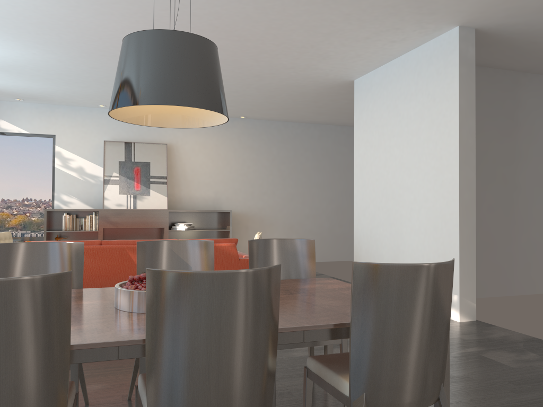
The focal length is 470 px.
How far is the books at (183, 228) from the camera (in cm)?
923.5
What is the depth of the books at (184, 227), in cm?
923.6
